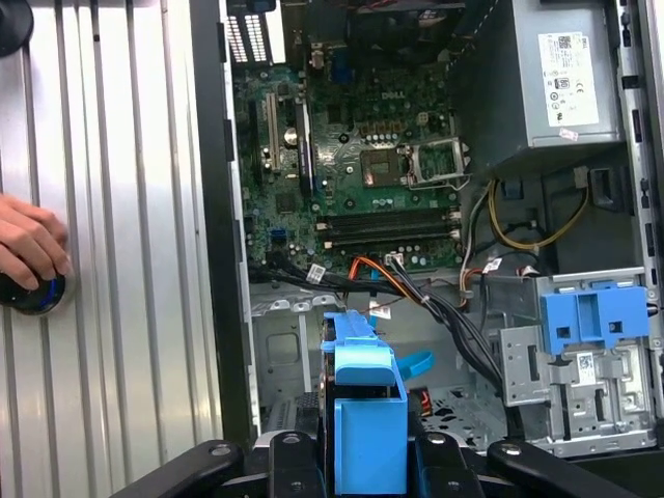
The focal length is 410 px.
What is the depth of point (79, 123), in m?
0.471
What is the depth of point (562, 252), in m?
0.453
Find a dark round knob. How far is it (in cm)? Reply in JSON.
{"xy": [19, 26], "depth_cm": 46.6}
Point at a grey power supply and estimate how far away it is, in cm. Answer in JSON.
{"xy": [533, 75], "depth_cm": 33.4}
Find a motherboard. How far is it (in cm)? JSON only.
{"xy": [354, 161], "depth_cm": 46.6}
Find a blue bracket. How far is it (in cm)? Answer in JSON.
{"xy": [607, 313], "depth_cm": 31.6}
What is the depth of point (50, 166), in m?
0.467
